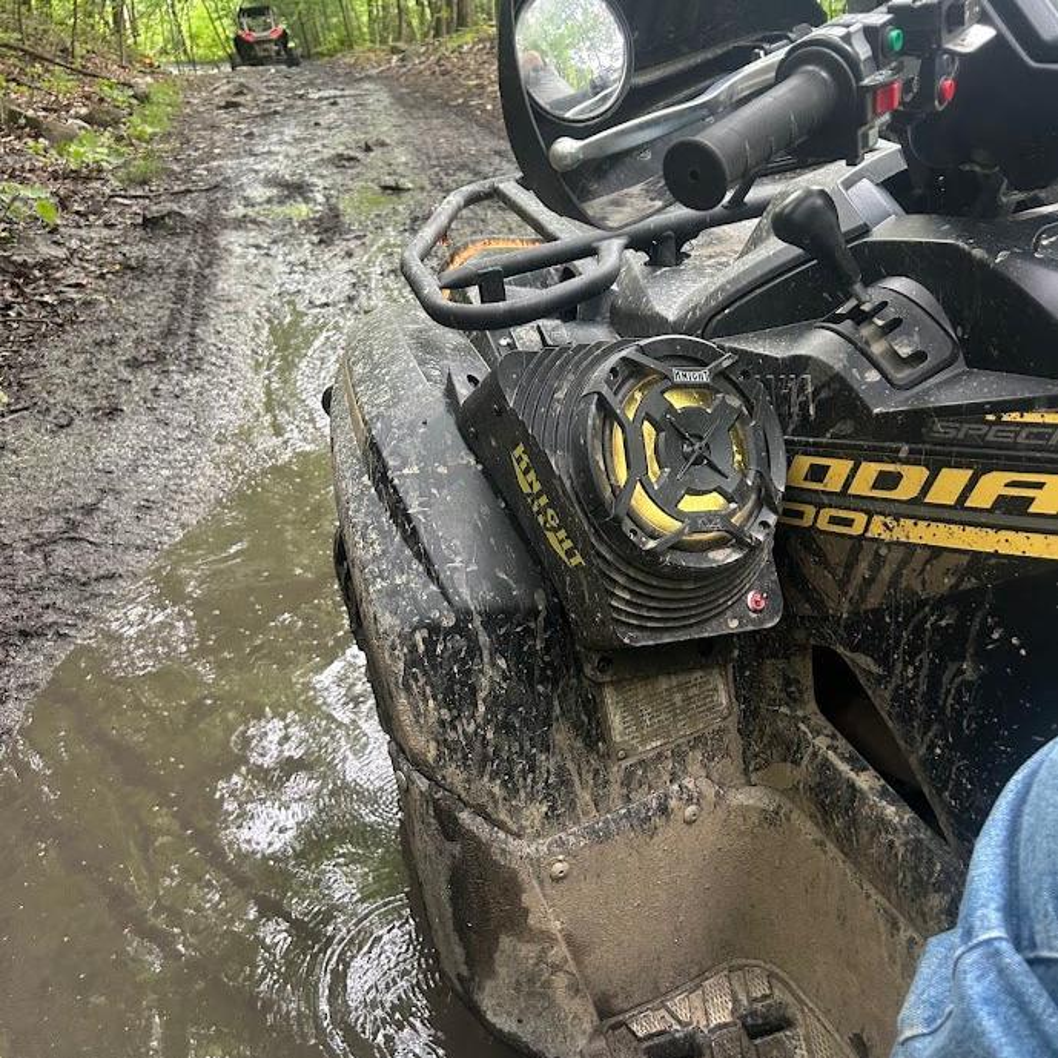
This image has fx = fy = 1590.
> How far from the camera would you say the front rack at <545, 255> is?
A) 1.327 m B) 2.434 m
A
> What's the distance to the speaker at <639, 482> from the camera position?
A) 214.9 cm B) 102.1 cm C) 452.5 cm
B
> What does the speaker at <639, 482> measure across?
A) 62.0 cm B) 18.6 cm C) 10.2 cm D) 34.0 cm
B
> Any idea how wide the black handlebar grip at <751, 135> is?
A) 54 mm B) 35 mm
B
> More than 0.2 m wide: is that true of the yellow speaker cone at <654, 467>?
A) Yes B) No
B
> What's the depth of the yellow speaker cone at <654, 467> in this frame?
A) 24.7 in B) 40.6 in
B
